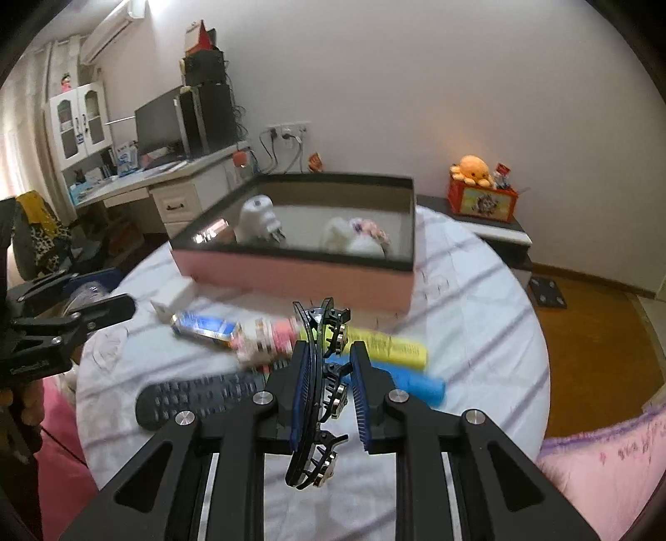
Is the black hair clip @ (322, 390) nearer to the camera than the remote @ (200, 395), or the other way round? The black hair clip
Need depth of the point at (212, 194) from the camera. 1054 mm
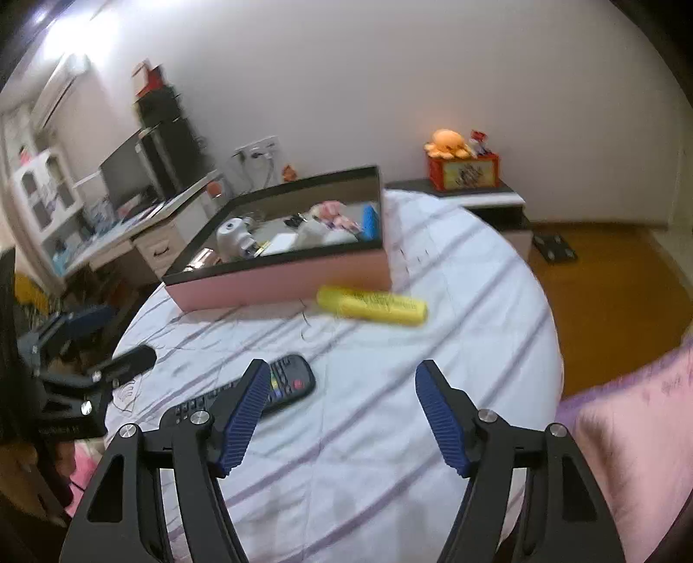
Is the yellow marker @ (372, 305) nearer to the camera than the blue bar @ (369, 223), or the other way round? The yellow marker
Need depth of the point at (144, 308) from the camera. 360 mm
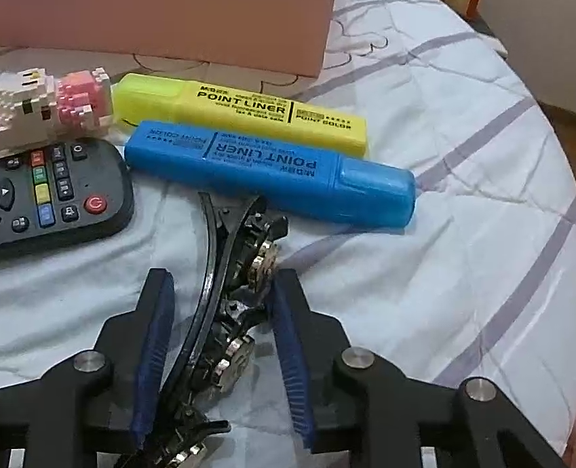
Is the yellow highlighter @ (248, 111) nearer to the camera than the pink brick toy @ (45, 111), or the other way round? The pink brick toy
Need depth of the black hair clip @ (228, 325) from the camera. 109 mm
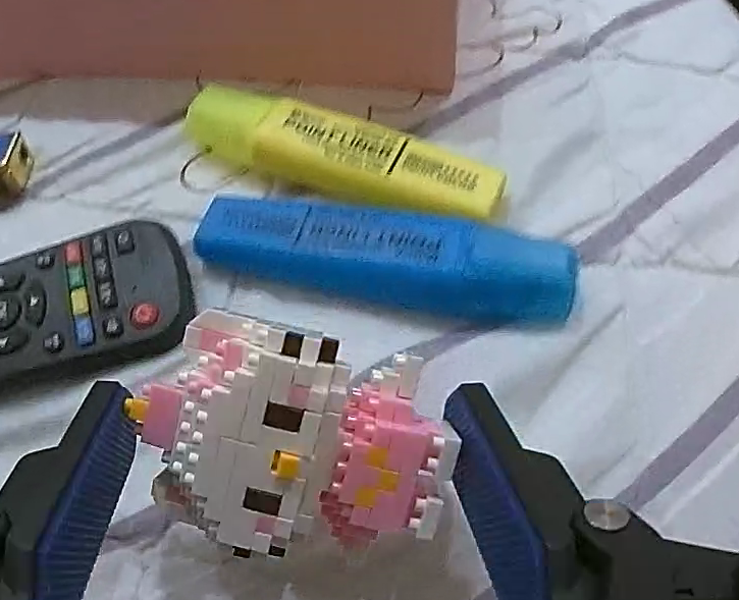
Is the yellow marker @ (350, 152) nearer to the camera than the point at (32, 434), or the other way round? The point at (32, 434)
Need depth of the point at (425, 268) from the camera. 153 mm
